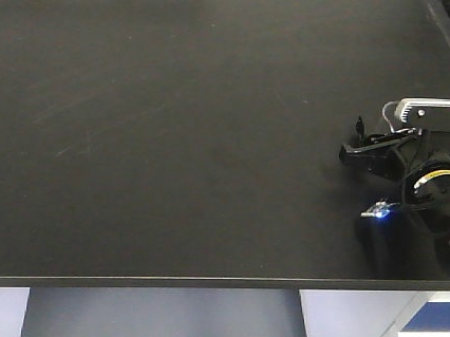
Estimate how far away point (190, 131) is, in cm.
69.9
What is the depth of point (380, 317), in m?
0.79
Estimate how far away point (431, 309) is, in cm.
67.5
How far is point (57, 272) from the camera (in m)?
0.56
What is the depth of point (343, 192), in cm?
63.0
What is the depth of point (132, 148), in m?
0.68
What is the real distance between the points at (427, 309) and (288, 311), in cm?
68.7
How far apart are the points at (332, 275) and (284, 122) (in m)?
0.23
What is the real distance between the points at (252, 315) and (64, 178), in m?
0.85
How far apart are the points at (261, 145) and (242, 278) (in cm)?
18.8
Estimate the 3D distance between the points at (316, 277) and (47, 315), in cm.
95.2
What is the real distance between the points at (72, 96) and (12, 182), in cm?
15.8
